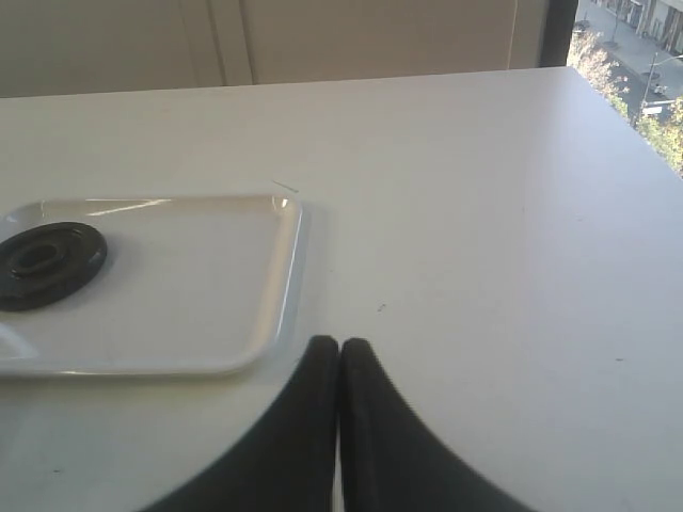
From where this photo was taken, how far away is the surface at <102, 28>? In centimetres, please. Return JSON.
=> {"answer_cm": 71.7}
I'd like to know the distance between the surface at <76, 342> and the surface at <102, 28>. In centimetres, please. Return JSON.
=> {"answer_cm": 54.2}
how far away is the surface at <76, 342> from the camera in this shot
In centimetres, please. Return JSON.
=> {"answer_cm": 32.7}
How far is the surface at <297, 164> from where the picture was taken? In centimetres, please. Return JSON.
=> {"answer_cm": 48.5}
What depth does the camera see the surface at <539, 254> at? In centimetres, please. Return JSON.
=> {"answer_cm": 35.5}
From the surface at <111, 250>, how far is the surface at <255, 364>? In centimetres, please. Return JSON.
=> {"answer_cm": 17.3}
